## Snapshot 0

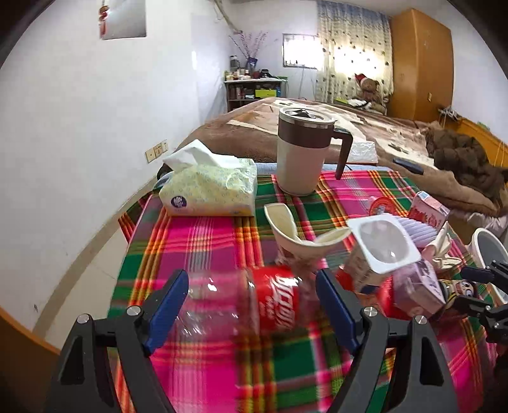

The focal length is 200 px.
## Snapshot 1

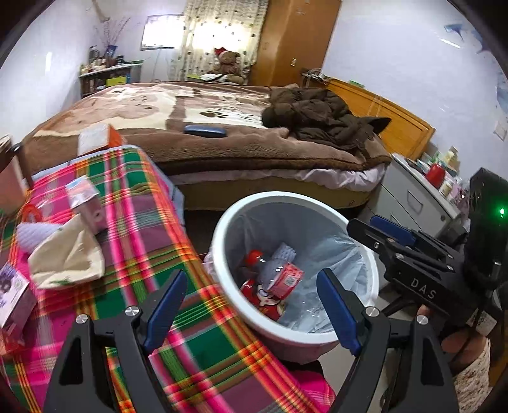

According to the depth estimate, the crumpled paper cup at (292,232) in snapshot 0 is 15.6 cm from the camera.
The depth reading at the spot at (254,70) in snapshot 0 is 204.7 cm.
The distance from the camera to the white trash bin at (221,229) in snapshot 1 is 23.8 cm.
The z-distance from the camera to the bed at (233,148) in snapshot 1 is 53.0 cm.
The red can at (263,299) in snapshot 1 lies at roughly 30.2 cm from the camera.
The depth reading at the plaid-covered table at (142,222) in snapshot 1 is 21.8 cm.
